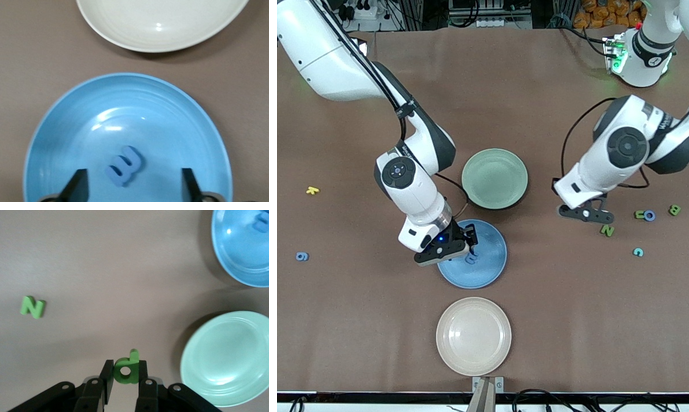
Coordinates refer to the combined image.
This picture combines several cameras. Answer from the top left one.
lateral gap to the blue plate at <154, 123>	Right: 1.6 cm.
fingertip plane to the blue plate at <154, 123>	6.7 cm.
